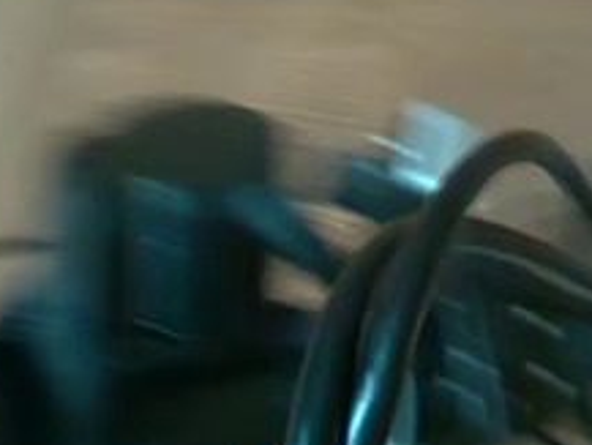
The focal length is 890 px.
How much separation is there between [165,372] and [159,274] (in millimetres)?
29

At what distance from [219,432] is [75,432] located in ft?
0.132

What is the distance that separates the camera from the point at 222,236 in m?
0.229

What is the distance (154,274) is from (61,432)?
2.09 inches

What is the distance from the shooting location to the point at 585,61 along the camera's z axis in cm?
50.3

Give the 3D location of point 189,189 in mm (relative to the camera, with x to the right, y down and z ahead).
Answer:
(-27, -9, 226)

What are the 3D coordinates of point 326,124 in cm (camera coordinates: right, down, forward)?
(2.2, -7.1, 63.5)

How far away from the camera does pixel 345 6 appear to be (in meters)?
0.659

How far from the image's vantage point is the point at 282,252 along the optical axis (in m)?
0.235

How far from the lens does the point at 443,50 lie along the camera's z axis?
0.580 m

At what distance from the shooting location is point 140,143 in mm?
241

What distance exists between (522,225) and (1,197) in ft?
2.019

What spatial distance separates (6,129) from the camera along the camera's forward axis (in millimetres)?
937

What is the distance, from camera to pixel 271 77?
2.271 ft

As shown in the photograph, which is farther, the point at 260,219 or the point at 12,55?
the point at 12,55

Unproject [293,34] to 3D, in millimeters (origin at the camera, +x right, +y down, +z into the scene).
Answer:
(-1, -148, 692)

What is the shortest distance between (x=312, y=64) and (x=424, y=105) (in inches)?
4.82

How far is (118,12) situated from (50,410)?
2.295 ft

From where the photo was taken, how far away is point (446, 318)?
283 mm
